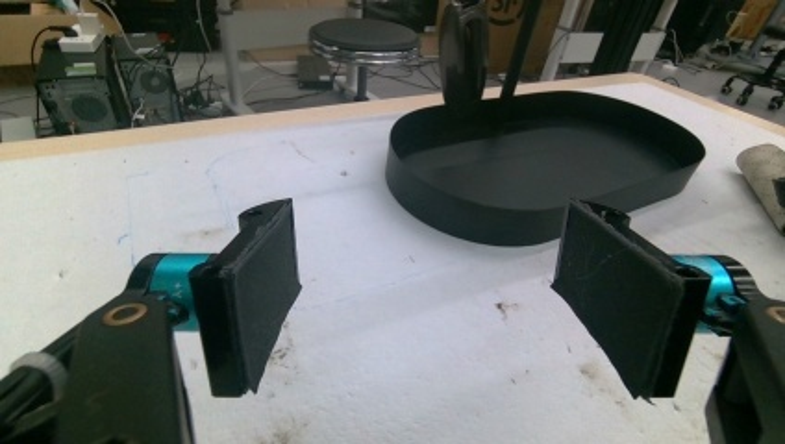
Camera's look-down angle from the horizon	38°
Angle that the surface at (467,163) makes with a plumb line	90°
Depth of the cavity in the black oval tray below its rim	1.1 inches
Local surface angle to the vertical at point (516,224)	1°
